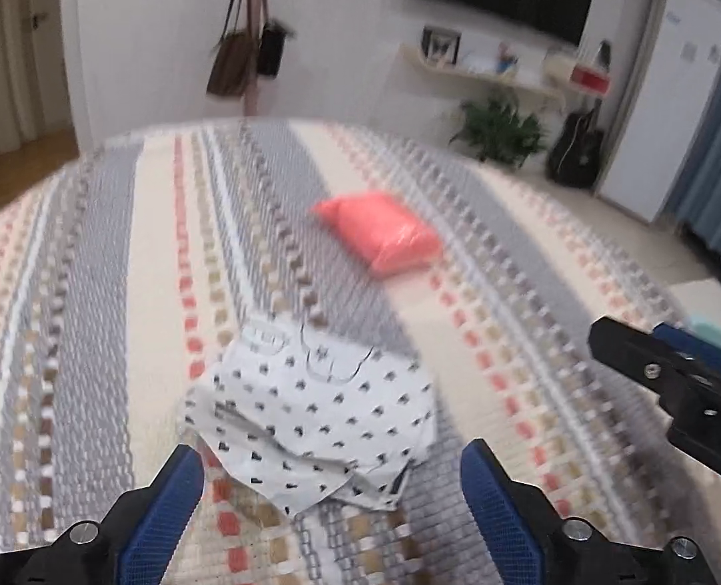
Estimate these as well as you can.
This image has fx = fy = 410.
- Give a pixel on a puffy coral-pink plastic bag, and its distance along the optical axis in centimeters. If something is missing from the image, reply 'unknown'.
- [379, 229], 20.9 centimetres
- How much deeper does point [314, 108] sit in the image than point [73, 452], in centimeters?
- 156.7 centimetres
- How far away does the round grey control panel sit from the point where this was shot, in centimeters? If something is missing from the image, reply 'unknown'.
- unknown
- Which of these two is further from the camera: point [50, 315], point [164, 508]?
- point [50, 315]
